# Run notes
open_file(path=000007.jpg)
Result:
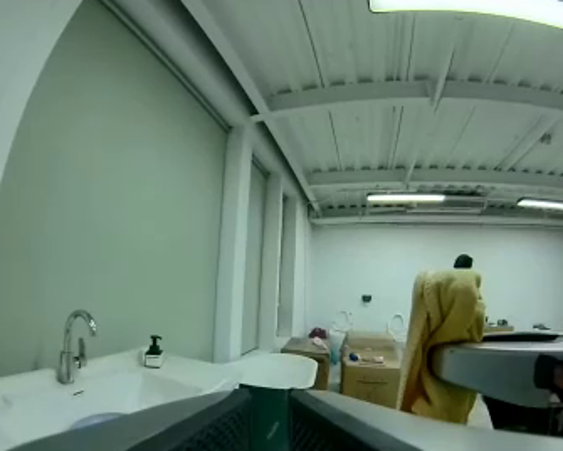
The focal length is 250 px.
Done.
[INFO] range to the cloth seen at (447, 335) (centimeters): 13.6
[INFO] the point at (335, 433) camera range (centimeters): 6.4
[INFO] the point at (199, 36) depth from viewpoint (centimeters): 154.1
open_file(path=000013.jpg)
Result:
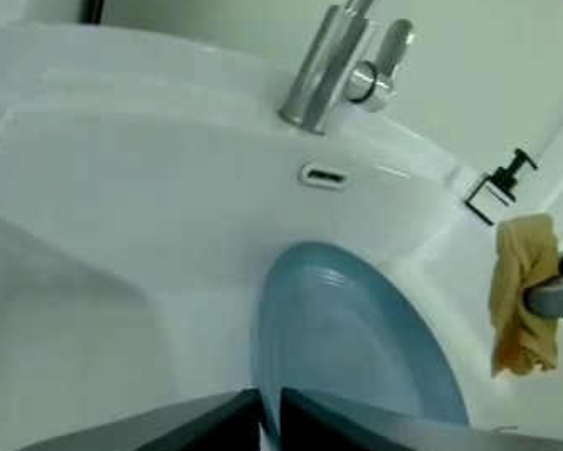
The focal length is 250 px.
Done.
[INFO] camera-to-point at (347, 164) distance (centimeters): 22.7
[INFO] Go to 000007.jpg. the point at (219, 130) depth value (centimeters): 218.3
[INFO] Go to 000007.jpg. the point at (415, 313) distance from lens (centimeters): 15.4
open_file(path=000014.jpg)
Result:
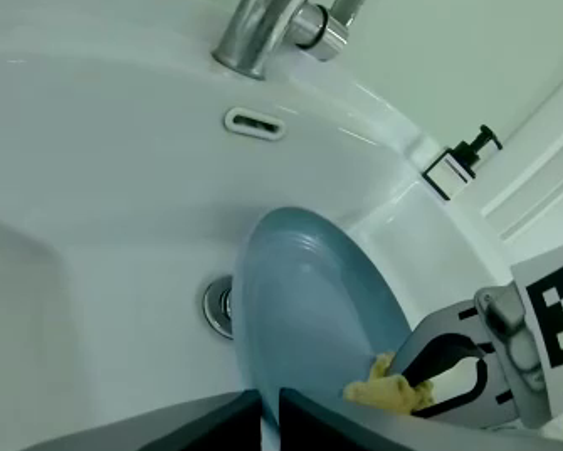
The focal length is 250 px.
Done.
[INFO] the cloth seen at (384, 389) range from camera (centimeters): 15.5
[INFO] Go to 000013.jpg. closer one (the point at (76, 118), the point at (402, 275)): point at (76, 118)
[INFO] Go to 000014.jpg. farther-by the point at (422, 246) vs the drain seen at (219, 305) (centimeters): 15.1
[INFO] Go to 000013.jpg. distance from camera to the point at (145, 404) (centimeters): 13.3
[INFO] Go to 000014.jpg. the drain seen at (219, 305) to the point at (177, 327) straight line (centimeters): 4.2
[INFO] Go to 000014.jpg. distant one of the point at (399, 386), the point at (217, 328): point at (217, 328)
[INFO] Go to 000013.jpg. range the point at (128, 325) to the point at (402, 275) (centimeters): 35.9
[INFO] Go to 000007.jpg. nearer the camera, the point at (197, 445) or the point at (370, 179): point at (197, 445)
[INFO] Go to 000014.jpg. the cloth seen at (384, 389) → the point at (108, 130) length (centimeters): 25.8
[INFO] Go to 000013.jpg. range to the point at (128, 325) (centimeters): 16.6
